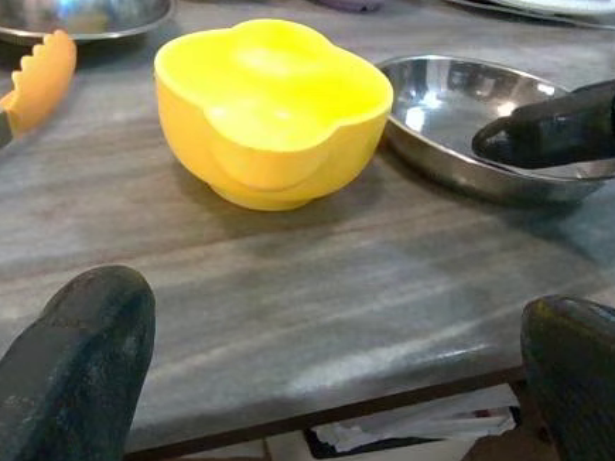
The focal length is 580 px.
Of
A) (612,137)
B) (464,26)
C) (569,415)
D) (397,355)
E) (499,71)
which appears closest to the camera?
(569,415)

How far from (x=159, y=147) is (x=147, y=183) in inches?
1.27

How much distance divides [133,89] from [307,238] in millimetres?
160

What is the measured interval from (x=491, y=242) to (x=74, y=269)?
0.186m

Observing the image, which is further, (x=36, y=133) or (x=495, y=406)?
(x=495, y=406)

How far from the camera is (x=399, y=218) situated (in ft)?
0.916

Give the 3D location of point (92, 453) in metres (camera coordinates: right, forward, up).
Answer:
(-0.026, 0.069, -0.027)

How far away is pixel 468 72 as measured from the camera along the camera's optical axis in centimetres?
38.6

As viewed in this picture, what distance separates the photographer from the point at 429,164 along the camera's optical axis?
304mm

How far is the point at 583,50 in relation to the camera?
54.2 cm

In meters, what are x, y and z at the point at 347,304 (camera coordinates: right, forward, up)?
(0.016, 0.229, -0.030)

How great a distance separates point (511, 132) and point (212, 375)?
0.636 ft

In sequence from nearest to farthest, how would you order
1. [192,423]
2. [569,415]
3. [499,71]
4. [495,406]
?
[569,415] < [192,423] < [499,71] < [495,406]

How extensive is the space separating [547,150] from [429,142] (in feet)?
0.187

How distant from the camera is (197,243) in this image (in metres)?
0.243

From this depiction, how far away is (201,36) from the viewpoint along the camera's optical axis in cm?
28.2

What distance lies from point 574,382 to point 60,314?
7.4 cm

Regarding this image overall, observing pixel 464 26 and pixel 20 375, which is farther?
pixel 464 26

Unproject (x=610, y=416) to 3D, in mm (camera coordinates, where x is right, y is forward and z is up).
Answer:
(40, 75, -25)

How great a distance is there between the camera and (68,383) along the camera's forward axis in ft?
0.210

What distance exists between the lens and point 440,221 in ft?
0.924

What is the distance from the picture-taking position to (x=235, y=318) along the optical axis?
21.3 centimetres
